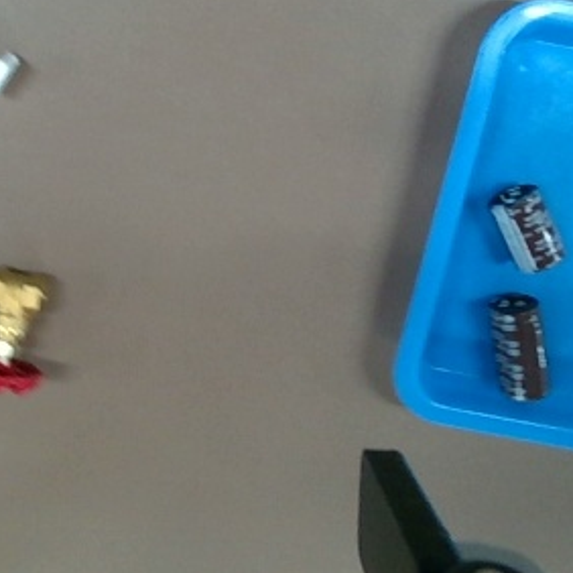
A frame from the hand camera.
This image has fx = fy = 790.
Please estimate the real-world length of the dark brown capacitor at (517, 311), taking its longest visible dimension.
Roughly 66 mm.

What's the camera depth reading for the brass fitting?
Roughly 492 mm.

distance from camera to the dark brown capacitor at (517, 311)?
Roughly 473 mm.

